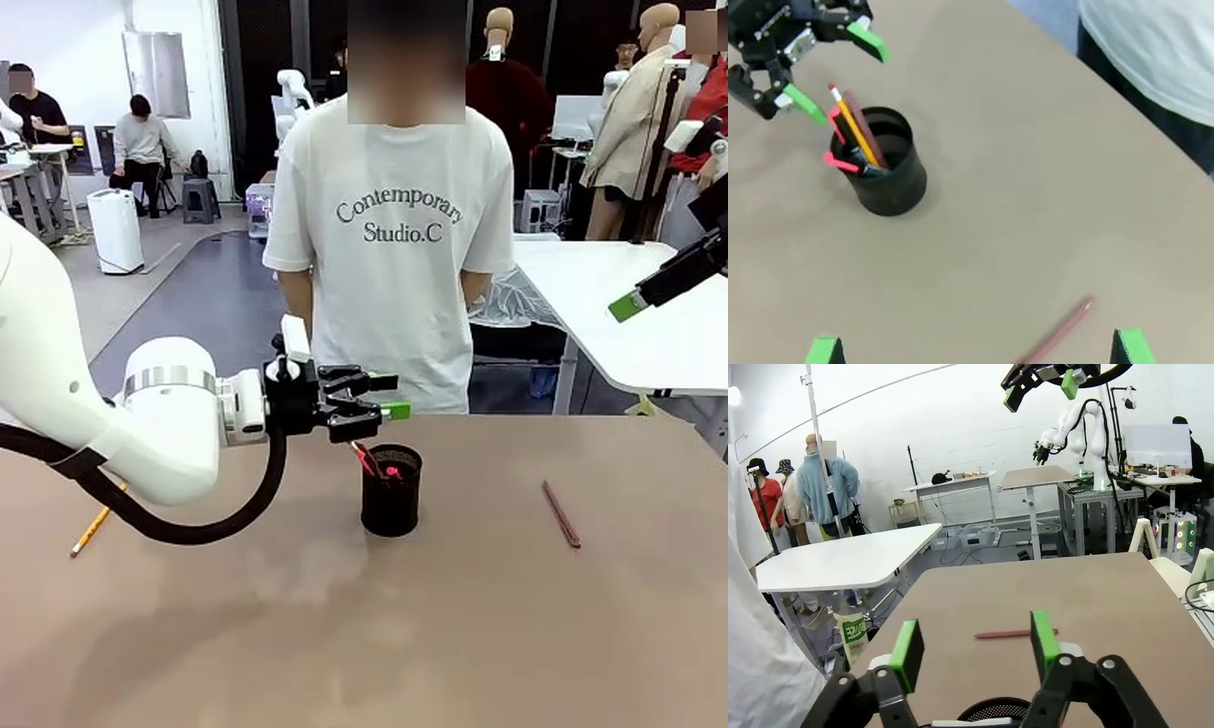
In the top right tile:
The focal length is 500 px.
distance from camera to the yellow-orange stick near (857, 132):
48.1 cm
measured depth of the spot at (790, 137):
60.1 cm
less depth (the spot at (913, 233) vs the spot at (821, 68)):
The spot at (913, 233)
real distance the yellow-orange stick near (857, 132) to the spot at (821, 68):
21.2 cm
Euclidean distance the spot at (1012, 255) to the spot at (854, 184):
18.0 cm
